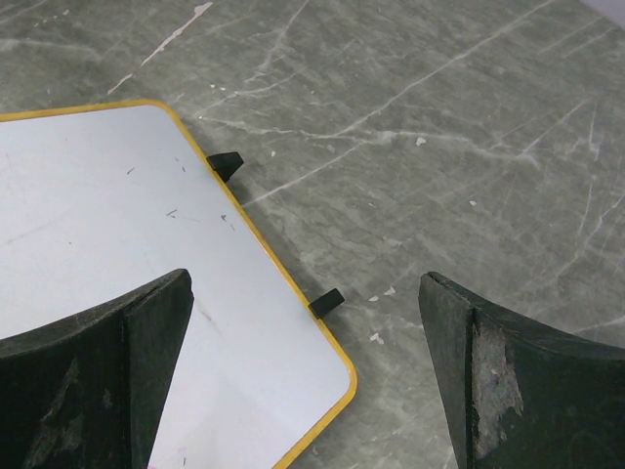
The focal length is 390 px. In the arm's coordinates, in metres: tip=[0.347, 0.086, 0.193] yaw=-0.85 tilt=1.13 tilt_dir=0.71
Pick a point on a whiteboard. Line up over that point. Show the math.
Whiteboard: at (113, 202)
Going straight down, the gripper lands at: (309, 300)
Offset right in the image ≈ -0.139 m
Offset up in the image ≈ 0.063 m
Image right, in the arm's axes = (cos(yaw), sin(yaw)) = (cos(-0.85), sin(-0.85)) = (0.660, -0.751)
Image up, in the arm's axes = (-sin(yaw), cos(yaw)) = (0.751, 0.660)
Move = offset right × image right + offset up × image up = -0.139 × (0.660, -0.751) + 0.063 × (0.751, 0.660) = (-0.044, 0.146) m
New position = tip + move = (0.347, 0.086) + (-0.044, 0.146) = (0.303, 0.232) m
Distance to move = √((-0.044)² + 0.146²) = 0.152 m
Lined up already (within 0.02 m)? 0.152 ≥ 0.02, so no
